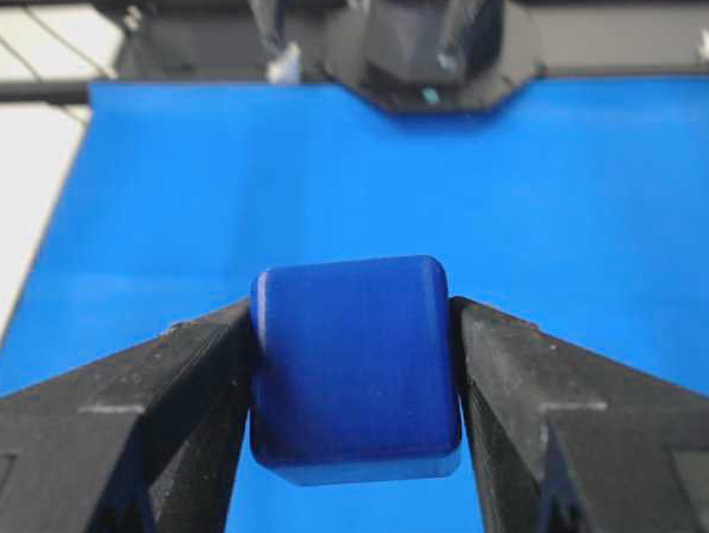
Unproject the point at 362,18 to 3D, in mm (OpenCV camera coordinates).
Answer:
(7, -240, 747)

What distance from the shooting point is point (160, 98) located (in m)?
0.698

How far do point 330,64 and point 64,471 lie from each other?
0.662 m

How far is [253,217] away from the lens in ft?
2.011

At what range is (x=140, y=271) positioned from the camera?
57.7cm

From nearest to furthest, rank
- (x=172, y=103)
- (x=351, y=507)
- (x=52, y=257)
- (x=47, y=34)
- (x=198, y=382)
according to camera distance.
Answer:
(x=198, y=382) → (x=351, y=507) → (x=52, y=257) → (x=172, y=103) → (x=47, y=34)

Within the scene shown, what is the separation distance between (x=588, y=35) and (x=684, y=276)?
282mm

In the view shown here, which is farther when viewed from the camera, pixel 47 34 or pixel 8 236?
pixel 47 34

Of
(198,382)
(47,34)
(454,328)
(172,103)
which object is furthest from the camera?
(47,34)

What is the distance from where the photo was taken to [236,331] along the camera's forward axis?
0.447 ft

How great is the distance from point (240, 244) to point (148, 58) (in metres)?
0.271

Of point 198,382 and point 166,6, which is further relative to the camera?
point 166,6

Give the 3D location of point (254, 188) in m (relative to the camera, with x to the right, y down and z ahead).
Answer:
(-0.082, -0.065, 0.633)

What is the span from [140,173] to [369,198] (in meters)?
0.192

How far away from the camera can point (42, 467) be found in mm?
78

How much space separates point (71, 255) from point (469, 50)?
0.372 m

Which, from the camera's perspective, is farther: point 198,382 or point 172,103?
point 172,103

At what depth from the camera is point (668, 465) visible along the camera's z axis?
7.8 cm

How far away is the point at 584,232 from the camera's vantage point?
594mm

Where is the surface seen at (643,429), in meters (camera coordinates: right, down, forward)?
(0.032, 0.018, 0.083)

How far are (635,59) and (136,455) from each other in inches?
28.09

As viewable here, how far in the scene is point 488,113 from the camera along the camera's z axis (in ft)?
2.214

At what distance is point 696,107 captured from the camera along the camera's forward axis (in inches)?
26.18
